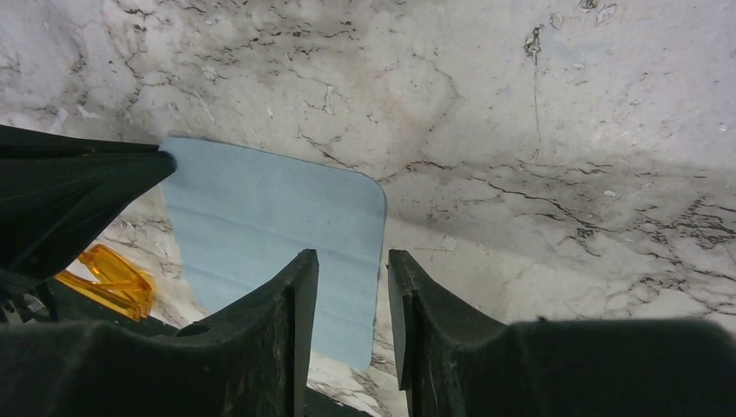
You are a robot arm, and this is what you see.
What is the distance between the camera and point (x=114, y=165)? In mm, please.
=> 172 millimetres.
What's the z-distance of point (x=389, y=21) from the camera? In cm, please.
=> 12.9 centimetres.
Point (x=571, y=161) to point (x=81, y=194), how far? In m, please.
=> 0.204 metres.
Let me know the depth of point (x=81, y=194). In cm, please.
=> 16.7 centimetres.
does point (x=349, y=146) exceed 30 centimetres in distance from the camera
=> No.
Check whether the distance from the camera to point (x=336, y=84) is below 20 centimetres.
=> Yes.
